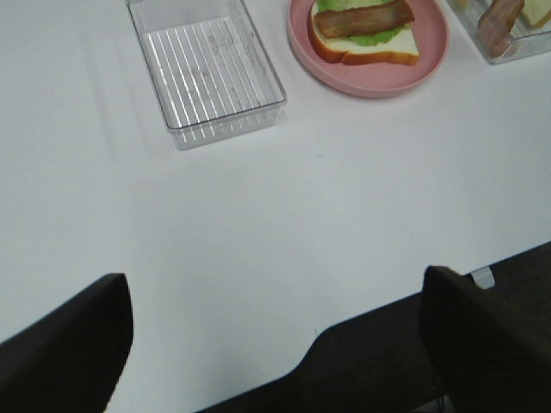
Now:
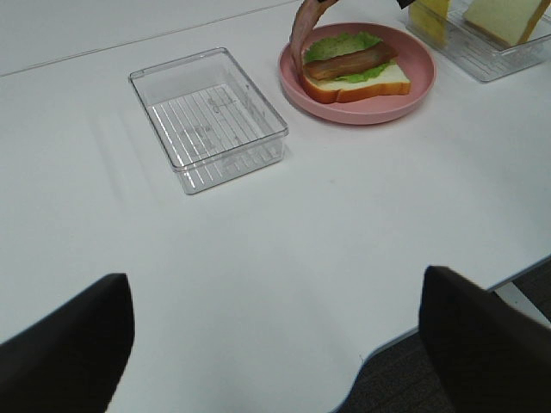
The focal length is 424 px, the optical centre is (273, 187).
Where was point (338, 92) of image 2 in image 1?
[345, 54]
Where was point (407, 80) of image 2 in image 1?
[417, 52]
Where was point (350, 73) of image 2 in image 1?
[361, 34]
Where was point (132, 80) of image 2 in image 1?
[129, 4]
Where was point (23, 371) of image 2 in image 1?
on the gripper
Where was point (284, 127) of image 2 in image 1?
[283, 97]
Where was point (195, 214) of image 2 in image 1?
[184, 172]
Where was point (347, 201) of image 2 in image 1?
[332, 180]
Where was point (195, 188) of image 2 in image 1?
[187, 143]
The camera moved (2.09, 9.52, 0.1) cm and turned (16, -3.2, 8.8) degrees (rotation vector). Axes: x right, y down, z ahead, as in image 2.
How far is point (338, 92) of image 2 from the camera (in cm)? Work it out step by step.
Match in image 1: (345, 54)
Lens distortion: small
Without the rotation = (345, 54) rotated by (-16, 3.2, -8.8) degrees = (354, 165)
Disparity in y = 165 - 92 = 73 px
Pixels from centre = 165 - 187 = -22 px
Depth = (focal length · move down - pixels from centre · move ahead) / disparity = (424 · 9.52 - (-22) · 0.1) / 73 = (4036.48 - (-2.2)) / 73 = 4038.68 / 73 = 55.3 cm
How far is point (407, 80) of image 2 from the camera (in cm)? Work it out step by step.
Match in image 1: (417, 52)
Lens distortion: small
Without the rotation = (417, 52) rotated by (-16, 3.2, -8.8) degrees = (422, 152)
Disparity in y = 152 - 80 = 72 px
Pixels from centre = 152 - 187 = -35 px
Depth = (focal length · move down - pixels from centre · move ahead) / disparity = (424 · 9.52 - (-35) · 0.1) / 72 = (4036.48 - (-3.5)) / 72 = 4039.98 / 72 = 56.1 cm
